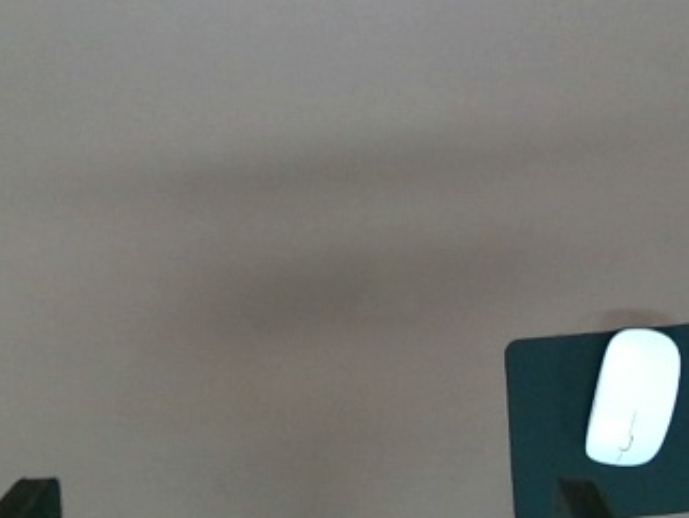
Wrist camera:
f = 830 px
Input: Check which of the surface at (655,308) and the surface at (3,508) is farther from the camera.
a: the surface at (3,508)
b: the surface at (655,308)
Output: b
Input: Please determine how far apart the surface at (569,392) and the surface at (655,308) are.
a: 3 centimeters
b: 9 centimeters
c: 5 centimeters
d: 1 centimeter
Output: b
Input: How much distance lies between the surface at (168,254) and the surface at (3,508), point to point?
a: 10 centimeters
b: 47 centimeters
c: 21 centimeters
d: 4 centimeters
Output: b
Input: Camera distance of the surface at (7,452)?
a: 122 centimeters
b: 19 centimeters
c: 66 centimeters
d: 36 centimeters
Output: c
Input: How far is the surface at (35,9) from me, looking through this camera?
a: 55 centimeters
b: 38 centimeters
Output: a
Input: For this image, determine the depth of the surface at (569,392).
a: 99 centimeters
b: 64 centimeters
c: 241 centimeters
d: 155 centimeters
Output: b
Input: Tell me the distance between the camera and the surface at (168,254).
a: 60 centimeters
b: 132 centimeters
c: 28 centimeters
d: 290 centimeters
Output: a
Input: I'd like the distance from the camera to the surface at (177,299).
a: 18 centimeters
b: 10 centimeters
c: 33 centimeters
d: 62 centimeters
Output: d
